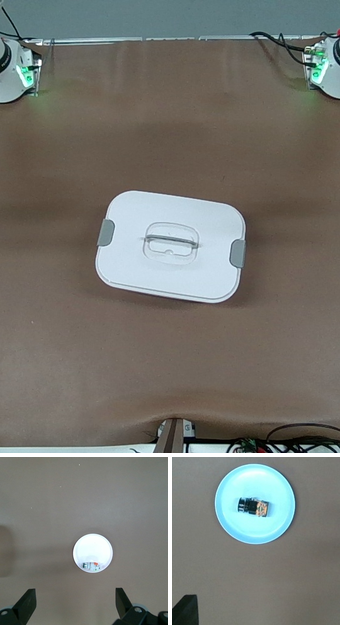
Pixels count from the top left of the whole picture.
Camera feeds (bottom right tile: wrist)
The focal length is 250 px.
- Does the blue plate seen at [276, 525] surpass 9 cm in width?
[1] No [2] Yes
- 2
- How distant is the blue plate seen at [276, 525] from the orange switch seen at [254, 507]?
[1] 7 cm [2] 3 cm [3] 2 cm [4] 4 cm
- 1
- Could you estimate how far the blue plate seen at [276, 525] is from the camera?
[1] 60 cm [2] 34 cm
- 1
